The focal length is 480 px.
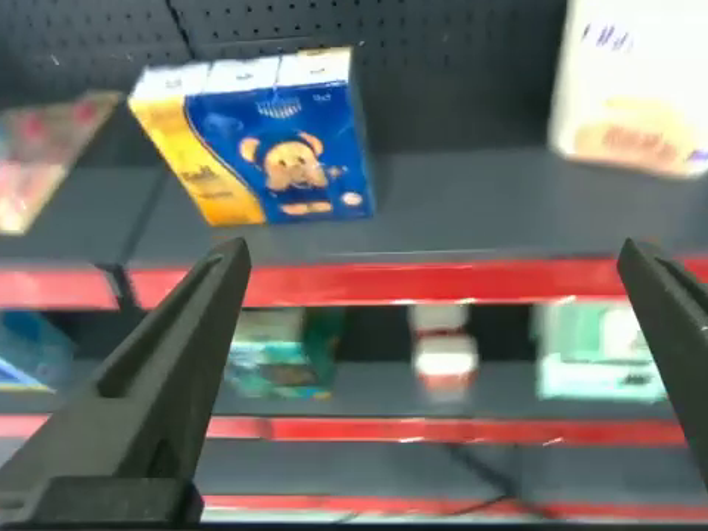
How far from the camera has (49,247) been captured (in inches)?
19.60

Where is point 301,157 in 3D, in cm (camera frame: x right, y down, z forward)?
(-4.0, -8.5, 39.0)

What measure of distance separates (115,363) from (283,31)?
60.4 centimetres

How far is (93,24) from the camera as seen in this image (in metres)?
0.640

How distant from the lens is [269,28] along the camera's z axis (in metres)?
0.613

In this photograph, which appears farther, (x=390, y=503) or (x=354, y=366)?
(x=390, y=503)

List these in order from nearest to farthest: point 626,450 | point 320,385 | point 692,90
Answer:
point 692,90
point 320,385
point 626,450

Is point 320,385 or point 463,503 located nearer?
point 320,385

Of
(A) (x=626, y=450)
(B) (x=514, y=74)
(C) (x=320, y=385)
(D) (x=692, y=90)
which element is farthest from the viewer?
(A) (x=626, y=450)

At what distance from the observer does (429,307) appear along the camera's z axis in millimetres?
766

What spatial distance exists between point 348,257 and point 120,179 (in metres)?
0.289

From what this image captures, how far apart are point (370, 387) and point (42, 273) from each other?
48.1 cm

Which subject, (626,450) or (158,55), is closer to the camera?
(158,55)

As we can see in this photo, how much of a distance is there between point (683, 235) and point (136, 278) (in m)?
0.486

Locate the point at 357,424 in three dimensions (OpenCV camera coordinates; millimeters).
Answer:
(7, 254, 775)

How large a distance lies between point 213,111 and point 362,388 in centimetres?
54.1

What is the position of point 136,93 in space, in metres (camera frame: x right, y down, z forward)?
(-0.162, -0.129, 0.383)

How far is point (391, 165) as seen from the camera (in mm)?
494

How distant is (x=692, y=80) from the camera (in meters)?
0.365

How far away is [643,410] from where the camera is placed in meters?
0.692

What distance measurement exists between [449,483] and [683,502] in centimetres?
49.4

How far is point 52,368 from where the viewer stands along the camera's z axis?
902 mm

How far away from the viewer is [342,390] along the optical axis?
0.799 meters
